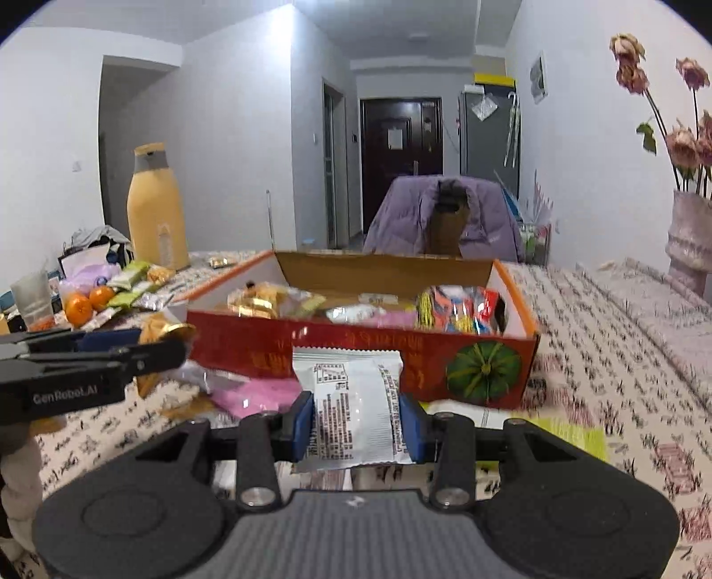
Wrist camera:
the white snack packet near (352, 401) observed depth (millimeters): 136
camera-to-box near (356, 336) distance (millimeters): 249
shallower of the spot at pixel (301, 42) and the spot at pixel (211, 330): spot at pixel (211, 330)
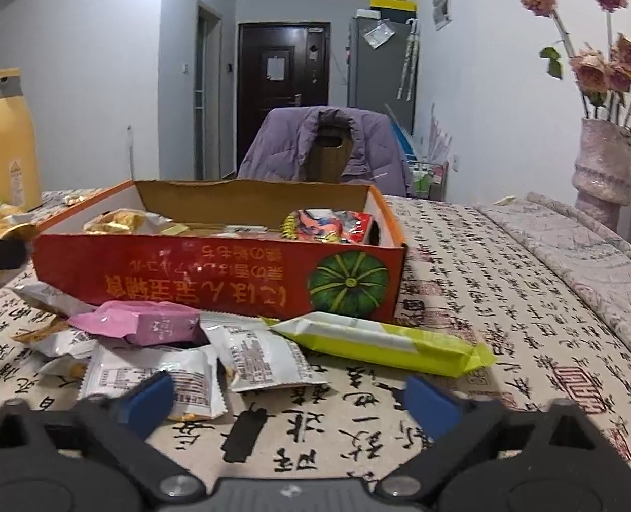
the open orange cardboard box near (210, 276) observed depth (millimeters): 275
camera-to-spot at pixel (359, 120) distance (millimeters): 1217
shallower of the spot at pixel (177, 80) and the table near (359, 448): table near (359, 448)
